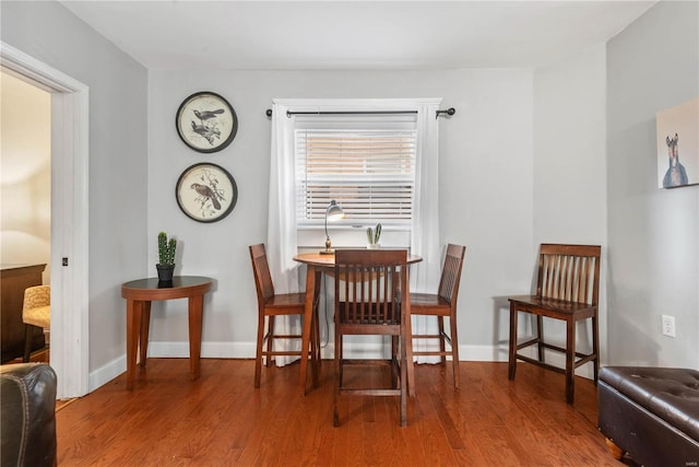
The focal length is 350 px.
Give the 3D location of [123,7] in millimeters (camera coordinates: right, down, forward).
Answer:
(-1369, -1372, 2119)

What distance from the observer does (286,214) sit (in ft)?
9.32

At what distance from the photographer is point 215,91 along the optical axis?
296cm

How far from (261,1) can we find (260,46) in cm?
50

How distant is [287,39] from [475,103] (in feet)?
5.17

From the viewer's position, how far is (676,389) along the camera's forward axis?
1512 millimetres

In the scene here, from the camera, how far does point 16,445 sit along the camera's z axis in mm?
929

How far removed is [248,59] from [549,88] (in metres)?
2.41

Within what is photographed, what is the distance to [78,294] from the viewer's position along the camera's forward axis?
2.26 meters

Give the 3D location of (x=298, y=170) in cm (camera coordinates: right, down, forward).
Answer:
(-43, -53, 294)

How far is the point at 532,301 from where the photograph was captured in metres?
2.47

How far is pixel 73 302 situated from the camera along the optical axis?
7.40 ft

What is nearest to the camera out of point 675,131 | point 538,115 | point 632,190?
point 675,131

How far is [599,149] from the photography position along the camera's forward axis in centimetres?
253

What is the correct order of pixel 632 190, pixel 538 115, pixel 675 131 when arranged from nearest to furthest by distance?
pixel 675 131, pixel 632 190, pixel 538 115

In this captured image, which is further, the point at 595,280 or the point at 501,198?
the point at 501,198

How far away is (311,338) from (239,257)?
3.15ft

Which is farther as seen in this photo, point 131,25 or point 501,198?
point 501,198

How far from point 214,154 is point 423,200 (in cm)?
179

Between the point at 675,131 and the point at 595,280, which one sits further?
the point at 595,280

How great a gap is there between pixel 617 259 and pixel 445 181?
4.34ft

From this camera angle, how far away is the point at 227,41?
2.49 metres

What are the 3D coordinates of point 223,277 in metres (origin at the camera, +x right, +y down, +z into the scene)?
(-1.07, 0.37, 2.97)
